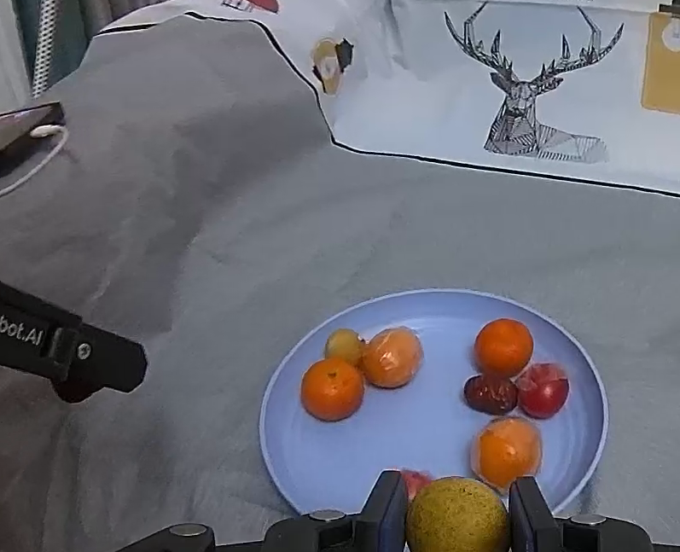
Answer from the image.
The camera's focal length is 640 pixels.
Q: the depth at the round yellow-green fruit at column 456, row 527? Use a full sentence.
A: In camera coordinates, the round yellow-green fruit at column 456, row 527 has a depth of 117 mm.
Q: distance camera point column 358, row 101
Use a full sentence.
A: Measured from the camera, point column 358, row 101 is 677 mm away.
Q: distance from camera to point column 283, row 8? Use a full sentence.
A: From where the picture was taken, point column 283, row 8 is about 624 mm away.
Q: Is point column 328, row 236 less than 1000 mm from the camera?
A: Yes.
